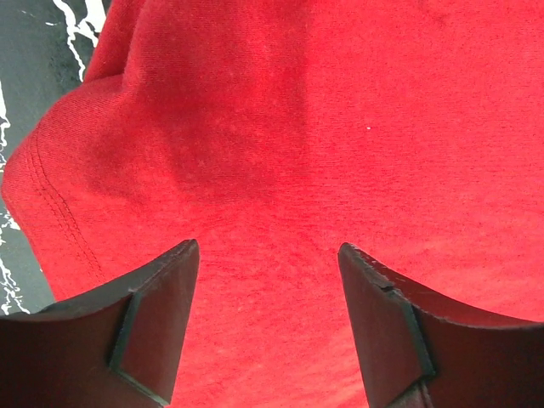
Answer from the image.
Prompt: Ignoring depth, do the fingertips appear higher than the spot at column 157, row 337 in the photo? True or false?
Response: True.

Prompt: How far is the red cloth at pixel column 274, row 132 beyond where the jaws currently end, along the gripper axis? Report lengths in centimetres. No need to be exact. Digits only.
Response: 6

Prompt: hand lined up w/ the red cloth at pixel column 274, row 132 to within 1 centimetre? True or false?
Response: False.

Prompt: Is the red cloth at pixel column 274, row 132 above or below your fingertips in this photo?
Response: Above.

